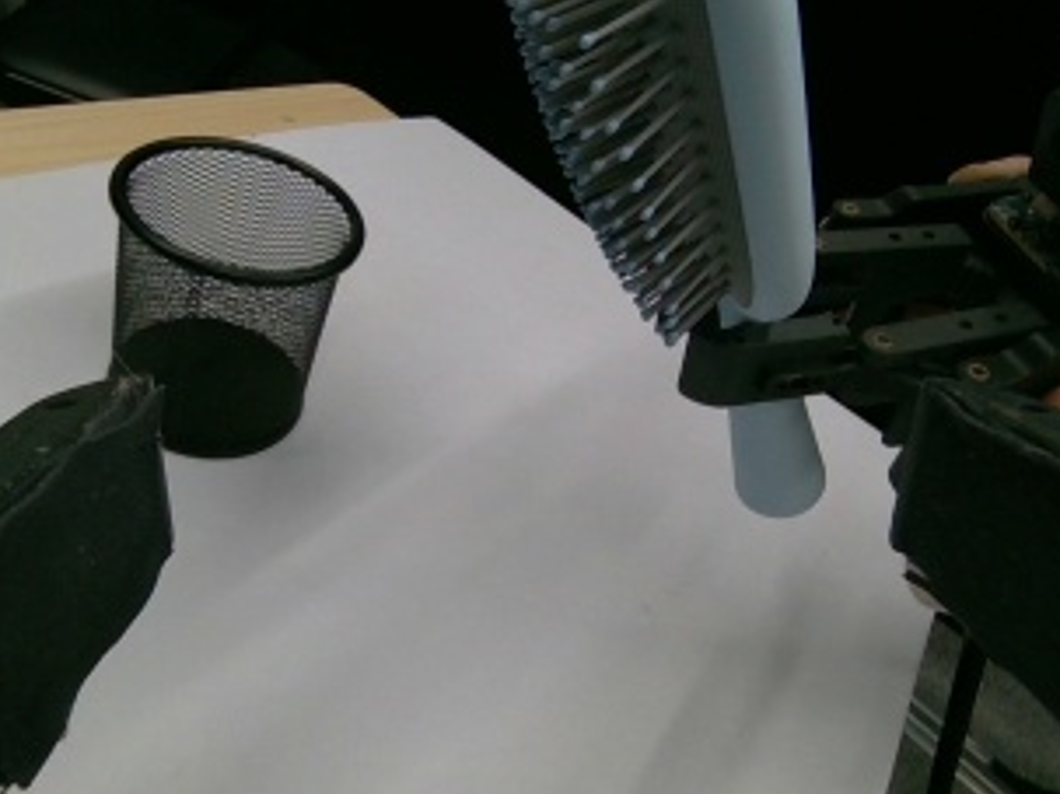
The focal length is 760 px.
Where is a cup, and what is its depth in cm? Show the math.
Location: (239, 222)
Opposite edges: (236, 141), (236, 456)
Size in pixels = 456 − 141 = 315 px
True size ≈ 12.8 cm
Distance = focal length × true size / size in pixels = 760 × 12.8 / 315 = 30.9 cm
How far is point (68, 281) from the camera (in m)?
0.36
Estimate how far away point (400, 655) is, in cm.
28.3
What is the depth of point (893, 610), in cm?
40.6
